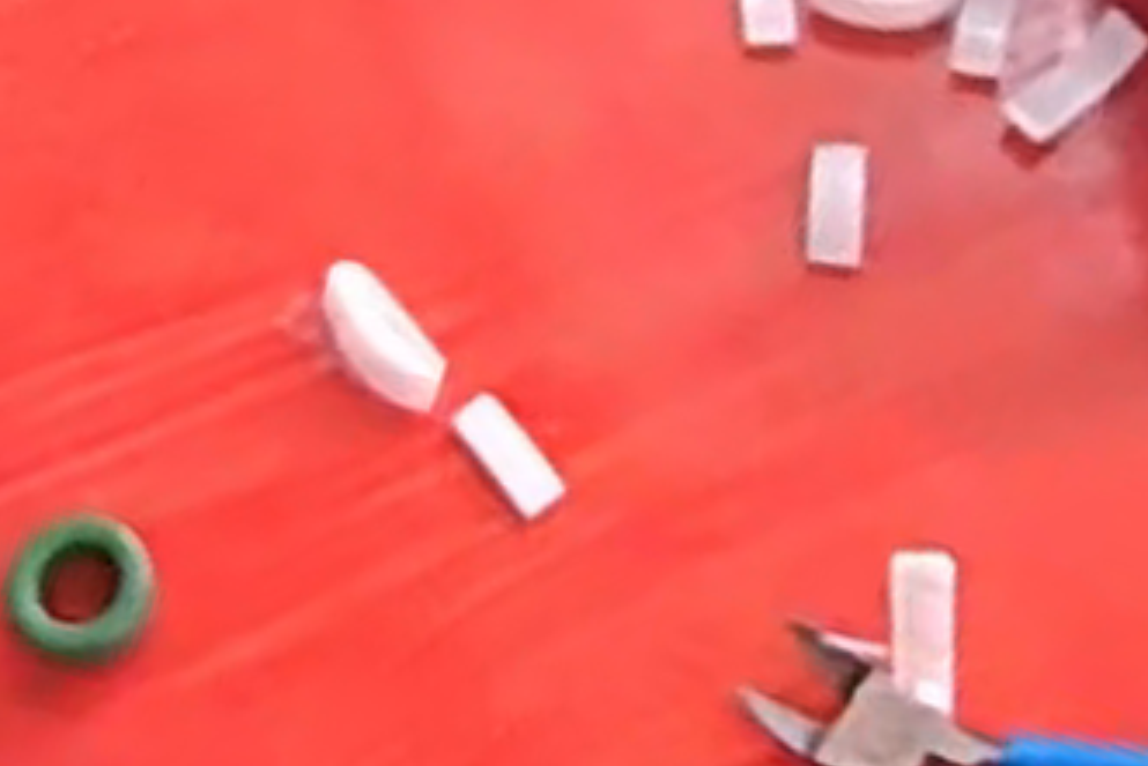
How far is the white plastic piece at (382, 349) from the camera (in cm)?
55.8
